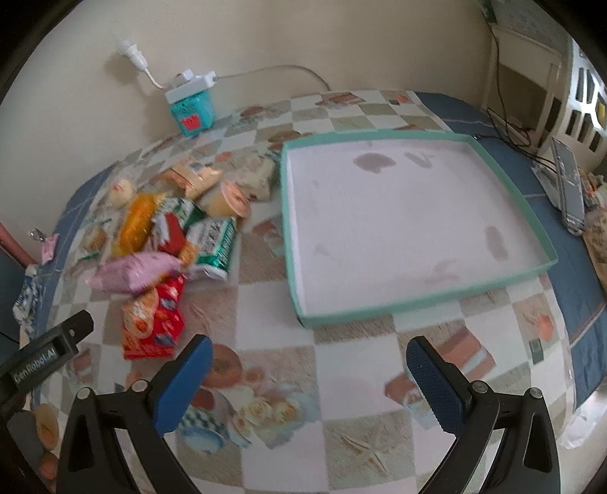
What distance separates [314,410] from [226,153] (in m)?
0.376

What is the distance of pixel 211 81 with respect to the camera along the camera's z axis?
1.085 feet

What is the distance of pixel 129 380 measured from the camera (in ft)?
0.566

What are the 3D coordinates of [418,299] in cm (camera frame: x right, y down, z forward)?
(8.5, 2.4, 16.4)

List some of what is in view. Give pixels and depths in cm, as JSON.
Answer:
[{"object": "teal box", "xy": [190, 110], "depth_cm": 36.2}, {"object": "desk", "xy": [273, 304], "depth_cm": 20.1}, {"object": "teal tray", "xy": [417, 304], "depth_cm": 17.1}]

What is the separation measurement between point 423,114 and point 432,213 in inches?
11.39

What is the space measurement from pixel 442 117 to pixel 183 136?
0.565 meters

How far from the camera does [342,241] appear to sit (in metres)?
0.221

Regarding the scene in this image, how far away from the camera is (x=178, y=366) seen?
75mm

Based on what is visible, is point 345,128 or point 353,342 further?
point 345,128

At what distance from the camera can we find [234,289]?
213 millimetres

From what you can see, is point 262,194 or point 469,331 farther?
point 262,194

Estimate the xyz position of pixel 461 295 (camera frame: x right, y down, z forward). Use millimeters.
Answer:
(132, 24, 168)

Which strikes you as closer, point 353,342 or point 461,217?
point 353,342

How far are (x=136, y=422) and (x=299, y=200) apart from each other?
0.246 metres

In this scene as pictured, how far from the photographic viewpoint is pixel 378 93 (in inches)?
15.54

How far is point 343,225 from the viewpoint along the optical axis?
23.0cm

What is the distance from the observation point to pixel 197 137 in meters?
0.403
